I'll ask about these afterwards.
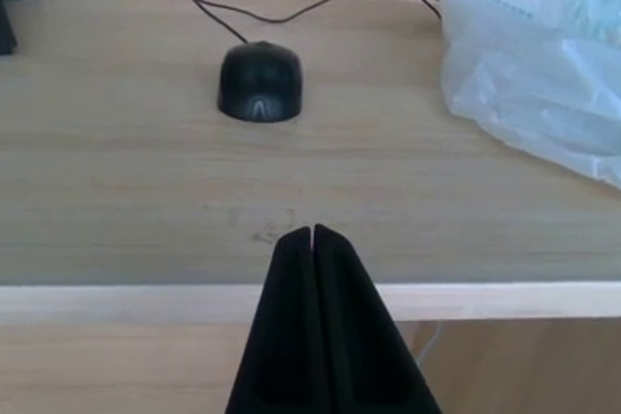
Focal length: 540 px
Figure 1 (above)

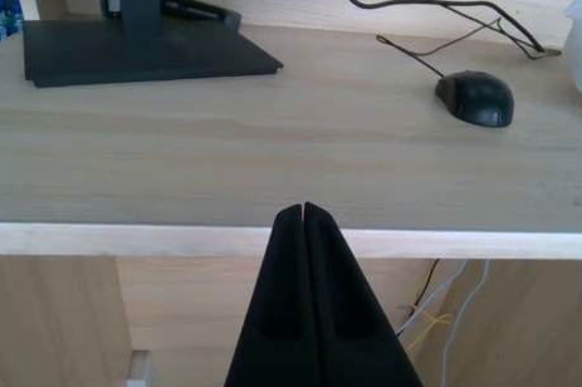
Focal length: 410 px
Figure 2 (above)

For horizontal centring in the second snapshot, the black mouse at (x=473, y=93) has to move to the left.
